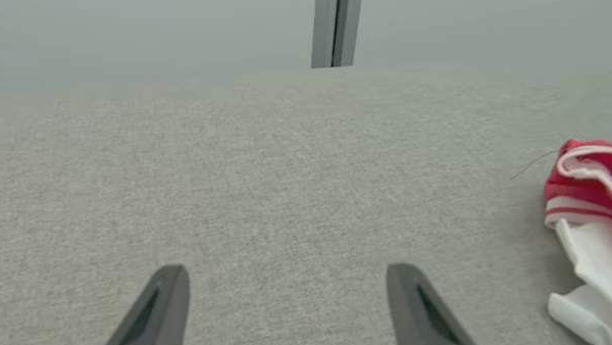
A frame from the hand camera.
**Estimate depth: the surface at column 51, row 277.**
That's 18.8 cm.

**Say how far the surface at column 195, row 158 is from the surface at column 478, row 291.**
15.1 cm

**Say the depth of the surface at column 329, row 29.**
The depth is 67.3 cm.

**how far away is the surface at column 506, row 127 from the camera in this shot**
Around 32.1 cm.

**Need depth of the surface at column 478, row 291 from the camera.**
19.5 cm.

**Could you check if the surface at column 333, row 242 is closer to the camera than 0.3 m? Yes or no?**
yes

